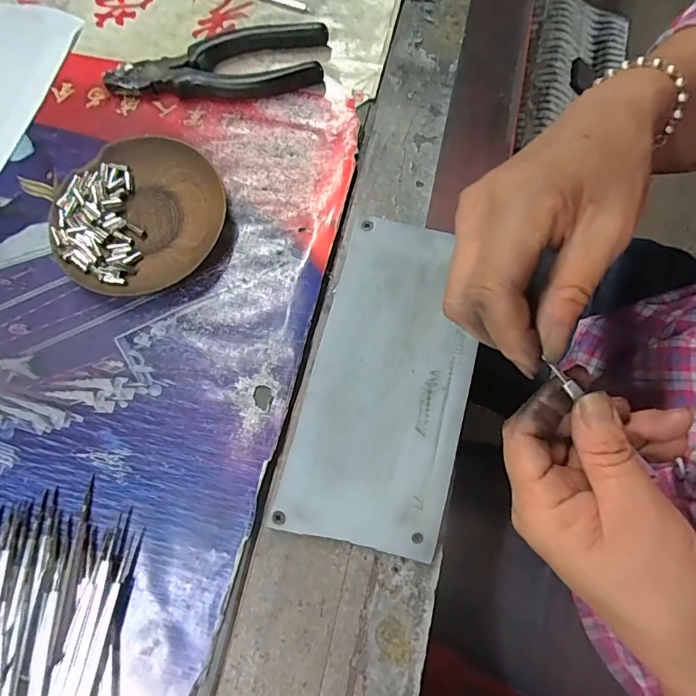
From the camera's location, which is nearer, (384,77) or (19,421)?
(19,421)

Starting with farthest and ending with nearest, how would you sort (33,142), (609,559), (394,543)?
1. (33,142)
2. (394,543)
3. (609,559)

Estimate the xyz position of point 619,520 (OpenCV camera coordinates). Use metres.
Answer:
(0.112, 0.071, 0.191)

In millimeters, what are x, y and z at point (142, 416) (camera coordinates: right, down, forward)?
(-127, 42, 286)

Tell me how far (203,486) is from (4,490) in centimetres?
11.9

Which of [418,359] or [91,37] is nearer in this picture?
[418,359]

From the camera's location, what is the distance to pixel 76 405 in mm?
289

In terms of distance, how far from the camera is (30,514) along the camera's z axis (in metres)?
0.270

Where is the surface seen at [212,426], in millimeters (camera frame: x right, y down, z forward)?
(-83, 48, 282)

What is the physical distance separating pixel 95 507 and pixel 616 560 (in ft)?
0.886

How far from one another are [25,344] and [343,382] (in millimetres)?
210

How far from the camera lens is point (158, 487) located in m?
0.274

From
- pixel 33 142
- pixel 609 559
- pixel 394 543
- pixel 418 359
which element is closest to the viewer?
pixel 609 559

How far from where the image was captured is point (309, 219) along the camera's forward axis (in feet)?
1.044

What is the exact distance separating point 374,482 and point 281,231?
175 millimetres

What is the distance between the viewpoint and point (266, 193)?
325 mm

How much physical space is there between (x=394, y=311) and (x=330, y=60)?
0.697 ft

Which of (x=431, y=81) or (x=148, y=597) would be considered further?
(x=431, y=81)

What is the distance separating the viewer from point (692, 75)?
256mm

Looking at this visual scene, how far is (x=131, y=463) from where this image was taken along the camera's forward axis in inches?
10.95

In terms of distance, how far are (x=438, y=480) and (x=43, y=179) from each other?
1.126ft

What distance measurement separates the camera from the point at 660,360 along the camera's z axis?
0.321 meters

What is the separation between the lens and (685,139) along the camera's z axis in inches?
11.06
